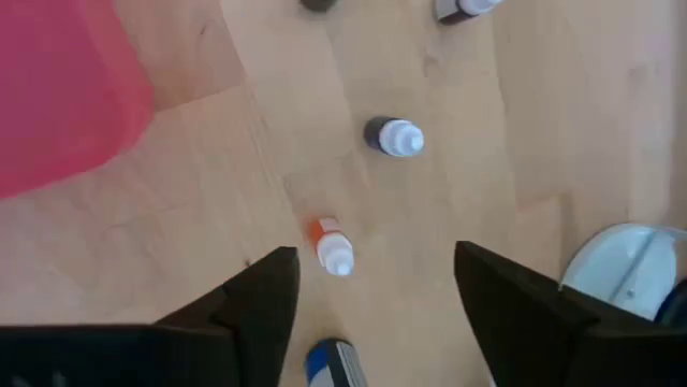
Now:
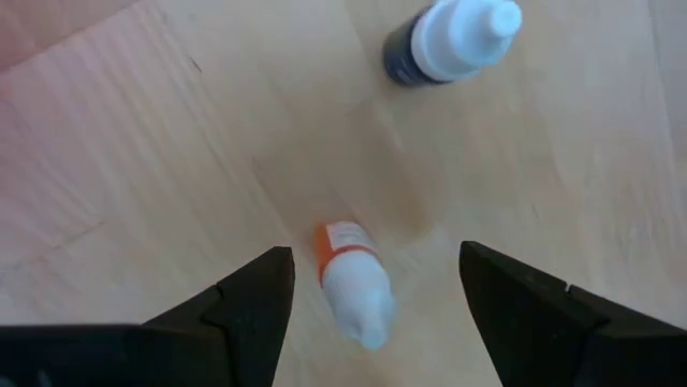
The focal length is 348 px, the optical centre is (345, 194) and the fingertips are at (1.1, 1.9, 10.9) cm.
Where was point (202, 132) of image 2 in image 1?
[259, 158]
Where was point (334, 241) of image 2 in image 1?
[324, 227]
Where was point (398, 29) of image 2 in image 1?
[374, 121]
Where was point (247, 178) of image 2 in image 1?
[279, 187]
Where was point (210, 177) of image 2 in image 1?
[258, 184]
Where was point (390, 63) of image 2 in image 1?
[367, 137]
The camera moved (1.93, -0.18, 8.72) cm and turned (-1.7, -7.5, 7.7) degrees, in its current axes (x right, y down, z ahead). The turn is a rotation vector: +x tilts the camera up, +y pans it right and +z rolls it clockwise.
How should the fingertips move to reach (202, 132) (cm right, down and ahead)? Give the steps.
Same point in image 1: (259, 158)
Lens distortion: small
Corrected for the turn = (259, 158) rotated by (1.7, 7.5, -7.7) degrees = (301, 157)
Disparity in x = 301 - 202 = 99 px
Pixels from centre = 301 - 345 = -44 px
Depth = (focal length * move right - pixels from centre * move ahead) / disparity = (348 * 1.93 - (-44) * 8.72) / 99 = (671.64 - (-383.68)) / 99 = 1055.32 / 99 = 10.7 cm
Right of the camera = (x - centre x) * depth / focal length = (202 - 345) * 10.7 / 348 = -4.4 cm
Down from the camera = (y - centre y) * depth / focal length = (132 - 194) * 10.7 / 348 = -1.9 cm
From the fingertips = (right, down, depth) - fingertips = (-4.4, -1.9, 10.7) - (1.1, 1.9, 10.9) = (-5.5, -3.8, -0.2) cm
Would the fingertips close on that exact spot? no
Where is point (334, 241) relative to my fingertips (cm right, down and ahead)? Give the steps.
Same point in image 1: (324, 227)
Lens distortion: small
Corrected for the turn = (324, 227) rotated by (1.7, 7.5, -7.7) degrees = (373, 216)
Disparity in x = 373 - 334 = 39 px
Pixels from centre = 373 - 345 = 28 px
Depth = (focal length * move right - pixels from centre * move ahead) / disparity = (348 * 1.93 - 28 * 8.72) / 39 = (671.64 - 244.16) / 39 = 427.48 / 39 = 11.0 cm
Right of the camera = (x - centre x) * depth / focal length = (334 - 345) * 11.0 / 348 = -0.3 cm
Down from the camera = (y - centre y) * depth / focal length = (241 - 194) * 11.0 / 348 = 1.5 cm
From the fingertips = (right, down, depth) - fingertips = (-0.3, 1.5, 11.0) - (1.1, 1.9, 10.9) = (-1.4, -0.4, 0.1) cm
Would the fingertips close on that exact spot? yes
